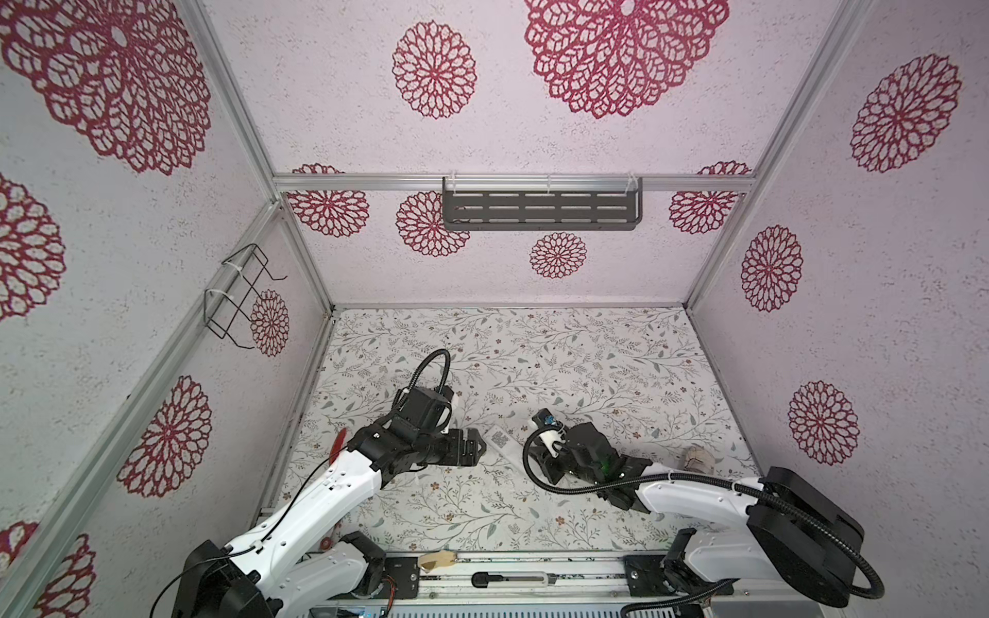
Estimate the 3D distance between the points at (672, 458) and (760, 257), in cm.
55.7
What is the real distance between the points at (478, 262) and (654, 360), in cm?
59.0
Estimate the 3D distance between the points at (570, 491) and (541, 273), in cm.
74.0
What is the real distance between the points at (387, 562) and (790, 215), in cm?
115.4
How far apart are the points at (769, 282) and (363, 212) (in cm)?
105.0
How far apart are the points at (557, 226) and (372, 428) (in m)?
0.66
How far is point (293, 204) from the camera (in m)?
1.00
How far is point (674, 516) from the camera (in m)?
0.83
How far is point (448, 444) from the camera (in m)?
0.70
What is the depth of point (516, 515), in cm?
83.4
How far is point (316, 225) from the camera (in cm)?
105.1
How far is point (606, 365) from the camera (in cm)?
108.7
